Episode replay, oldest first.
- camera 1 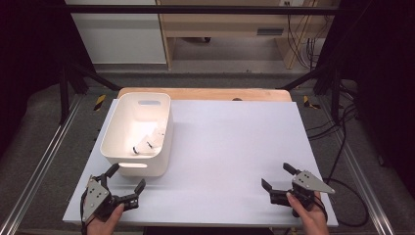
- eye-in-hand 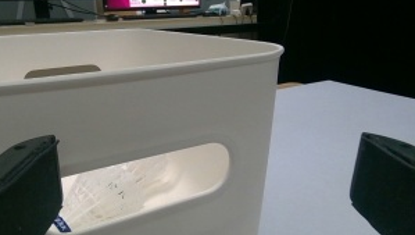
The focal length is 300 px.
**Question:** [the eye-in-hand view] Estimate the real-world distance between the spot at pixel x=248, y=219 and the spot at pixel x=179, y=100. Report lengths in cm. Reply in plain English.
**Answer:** It's about 9.0 cm.

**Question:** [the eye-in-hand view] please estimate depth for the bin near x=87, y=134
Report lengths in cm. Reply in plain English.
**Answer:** Maybe 10.7 cm.

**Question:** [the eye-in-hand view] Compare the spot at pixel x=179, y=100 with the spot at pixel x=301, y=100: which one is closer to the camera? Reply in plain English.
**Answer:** the spot at pixel x=179, y=100

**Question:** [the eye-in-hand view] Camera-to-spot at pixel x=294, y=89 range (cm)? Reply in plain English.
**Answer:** The camera is 67.6 cm from the spot at pixel x=294, y=89.

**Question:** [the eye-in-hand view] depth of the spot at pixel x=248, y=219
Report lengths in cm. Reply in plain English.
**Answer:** It's 17.6 cm away.

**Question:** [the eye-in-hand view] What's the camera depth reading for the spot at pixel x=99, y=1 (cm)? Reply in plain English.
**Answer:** Roughly 168.1 cm from the viewpoint.

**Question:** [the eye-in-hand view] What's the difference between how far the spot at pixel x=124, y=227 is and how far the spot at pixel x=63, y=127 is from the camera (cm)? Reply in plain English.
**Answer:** by 2.7 cm

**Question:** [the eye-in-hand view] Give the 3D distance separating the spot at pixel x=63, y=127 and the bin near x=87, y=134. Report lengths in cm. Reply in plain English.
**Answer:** ~0.9 cm

